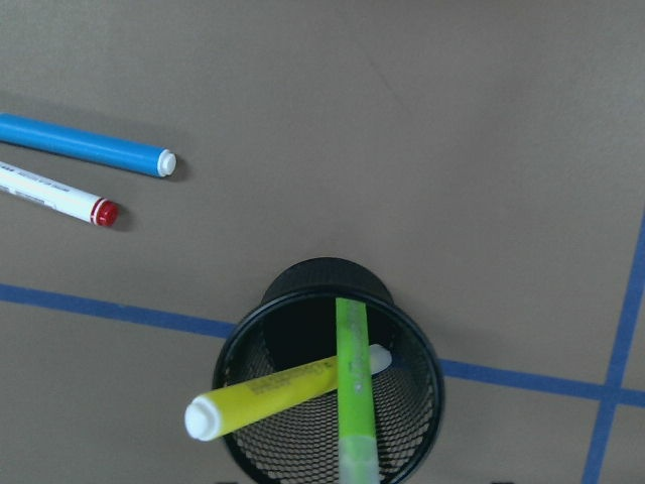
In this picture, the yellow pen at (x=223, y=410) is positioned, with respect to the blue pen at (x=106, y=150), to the right.
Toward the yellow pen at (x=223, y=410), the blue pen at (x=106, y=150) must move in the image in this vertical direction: down.
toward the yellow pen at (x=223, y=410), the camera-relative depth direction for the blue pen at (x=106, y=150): closer
